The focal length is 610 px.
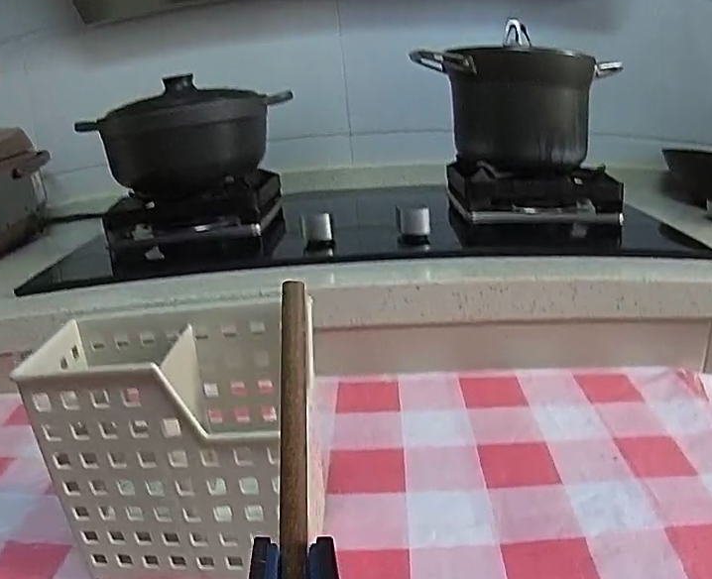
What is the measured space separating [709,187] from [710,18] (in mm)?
423

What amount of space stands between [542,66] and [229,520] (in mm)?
637

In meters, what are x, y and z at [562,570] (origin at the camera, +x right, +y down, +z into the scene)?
(0.125, 0.157, 0.315)

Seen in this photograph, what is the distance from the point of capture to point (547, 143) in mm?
733

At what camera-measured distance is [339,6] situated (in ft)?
3.334

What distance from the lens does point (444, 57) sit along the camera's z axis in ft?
2.460

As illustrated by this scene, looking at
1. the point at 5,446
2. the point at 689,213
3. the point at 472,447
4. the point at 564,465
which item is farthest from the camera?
the point at 689,213

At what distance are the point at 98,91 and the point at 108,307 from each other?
0.692 m

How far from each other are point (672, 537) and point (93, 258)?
0.690 metres

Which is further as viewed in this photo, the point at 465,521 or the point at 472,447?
the point at 472,447

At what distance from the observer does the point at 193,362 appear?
1.140 feet

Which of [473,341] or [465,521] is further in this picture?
[473,341]

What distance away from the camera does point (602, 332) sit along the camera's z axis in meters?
0.560

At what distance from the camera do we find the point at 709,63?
1.020m

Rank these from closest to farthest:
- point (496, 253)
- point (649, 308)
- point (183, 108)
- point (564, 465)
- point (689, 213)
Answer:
1. point (564, 465)
2. point (649, 308)
3. point (496, 253)
4. point (183, 108)
5. point (689, 213)

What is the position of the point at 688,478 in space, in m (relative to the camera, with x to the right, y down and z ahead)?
(0.249, 0.125, 0.388)

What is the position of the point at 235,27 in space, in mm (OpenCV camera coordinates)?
(-202, -483, 1026)

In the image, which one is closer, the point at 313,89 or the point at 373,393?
the point at 373,393

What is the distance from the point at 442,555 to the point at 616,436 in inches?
7.84

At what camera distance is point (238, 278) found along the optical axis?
59.0cm

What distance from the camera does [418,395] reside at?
0.536 m

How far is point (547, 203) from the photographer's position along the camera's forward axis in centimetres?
74.8

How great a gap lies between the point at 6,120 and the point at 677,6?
1.330 metres
